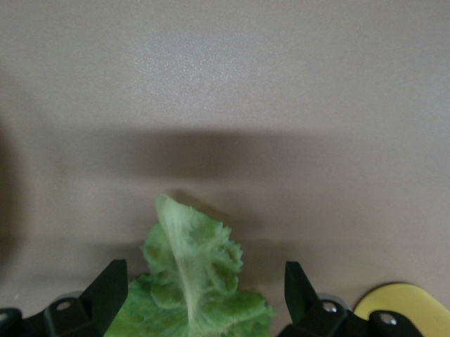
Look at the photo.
Which vertical direction in image space increases the gripper's clearance from the green lettuce leaf? Answer in JSON. Answer: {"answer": "up"}
For a robot that picked up the yellow cylinder, which way would it carry it to reach the green lettuce leaf, left or right in the frame? Answer in JSON. Answer: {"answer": "left"}
